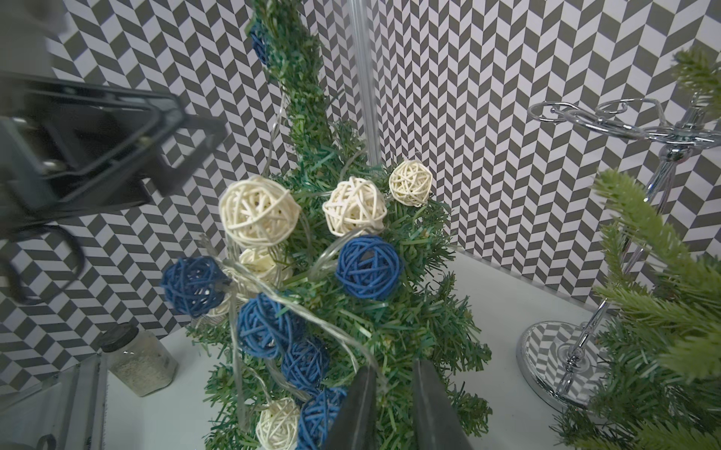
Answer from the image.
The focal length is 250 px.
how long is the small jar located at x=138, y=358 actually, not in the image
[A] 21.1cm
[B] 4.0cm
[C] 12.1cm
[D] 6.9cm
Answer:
C
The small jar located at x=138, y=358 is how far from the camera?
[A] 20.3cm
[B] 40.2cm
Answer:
B
